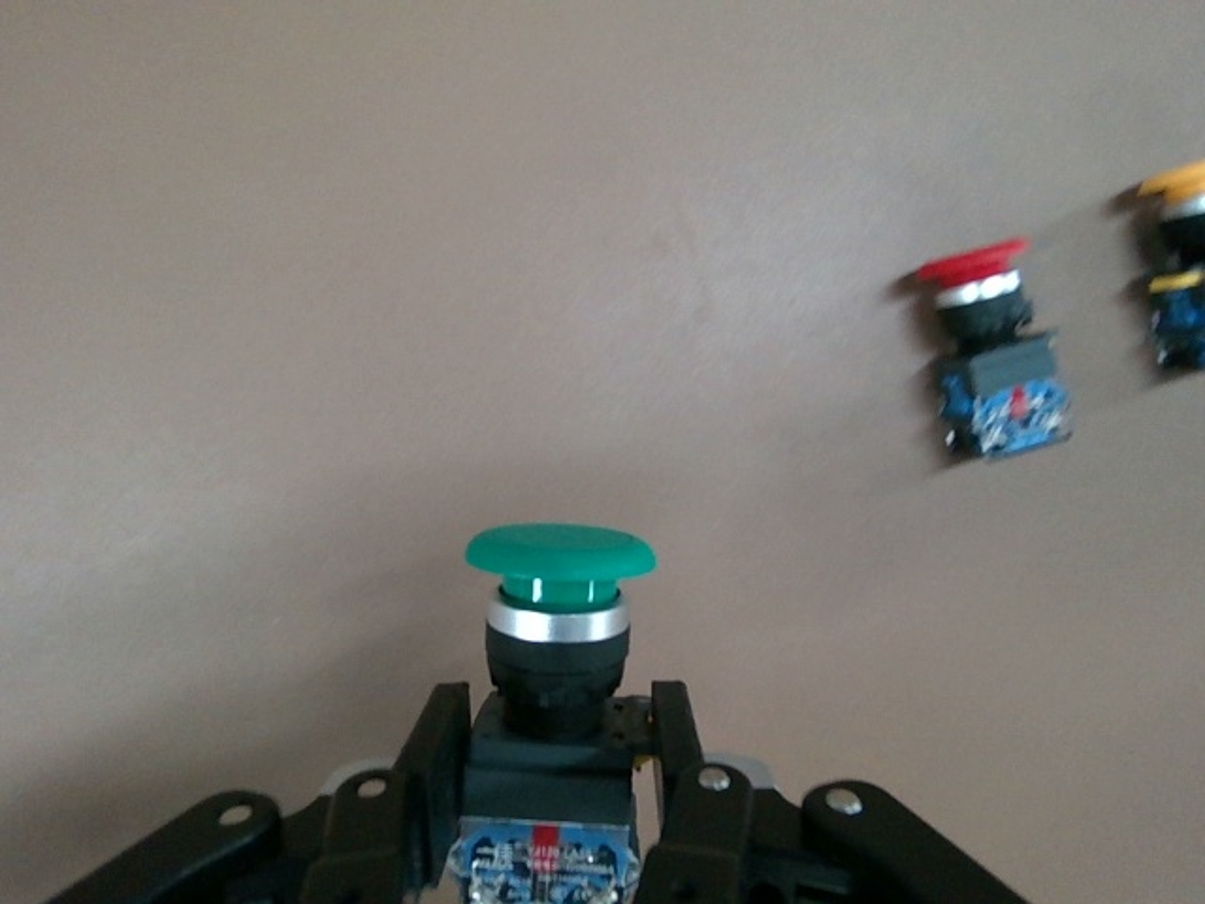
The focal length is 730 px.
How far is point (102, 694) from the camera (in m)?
0.286
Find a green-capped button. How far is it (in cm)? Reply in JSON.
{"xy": [554, 565], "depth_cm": 13.4}
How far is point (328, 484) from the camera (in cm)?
28.5
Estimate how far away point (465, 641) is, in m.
0.291
